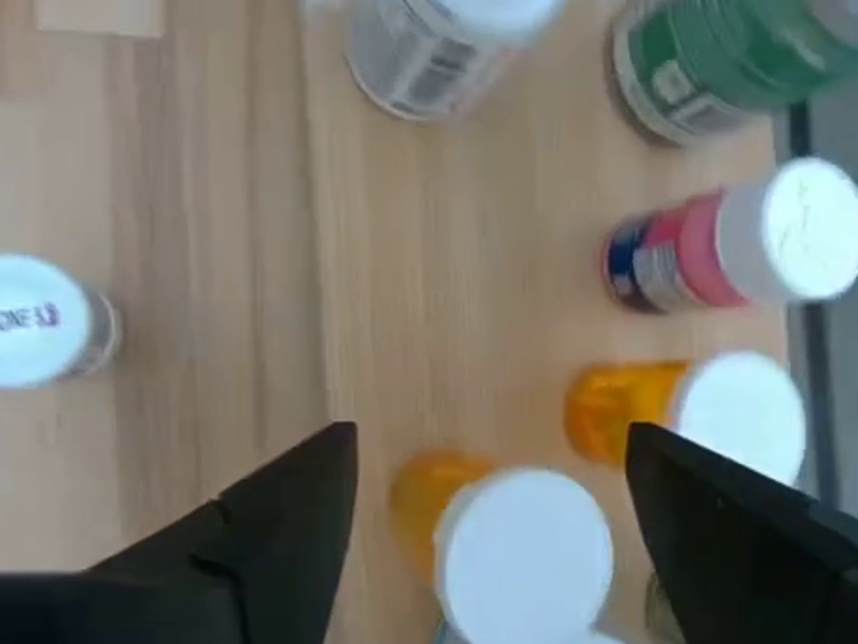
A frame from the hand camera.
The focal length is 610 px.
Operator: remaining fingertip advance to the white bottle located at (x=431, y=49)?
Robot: I'd say 8.3 cm.
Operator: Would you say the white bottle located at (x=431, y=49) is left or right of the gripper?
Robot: left
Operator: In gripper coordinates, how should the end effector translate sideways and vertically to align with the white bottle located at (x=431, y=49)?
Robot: Shift 1.3 cm to the left and 7.2 cm up.
